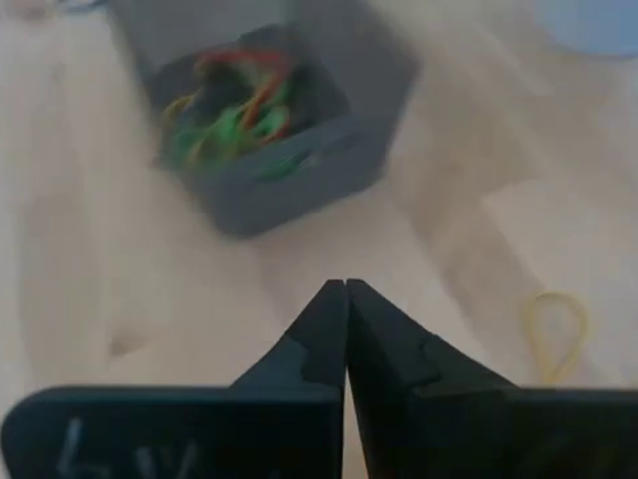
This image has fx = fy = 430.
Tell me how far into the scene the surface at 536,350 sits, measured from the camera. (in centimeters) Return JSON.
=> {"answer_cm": 22.7}
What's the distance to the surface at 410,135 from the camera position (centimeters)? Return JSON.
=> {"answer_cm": 29.8}
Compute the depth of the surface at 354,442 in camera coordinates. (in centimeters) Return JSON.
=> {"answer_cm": 20.8}
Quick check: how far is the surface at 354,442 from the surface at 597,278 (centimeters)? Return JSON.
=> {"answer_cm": 16.1}
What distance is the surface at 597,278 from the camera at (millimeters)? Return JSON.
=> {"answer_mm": 244}
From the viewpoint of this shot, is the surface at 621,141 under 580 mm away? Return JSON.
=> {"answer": true}
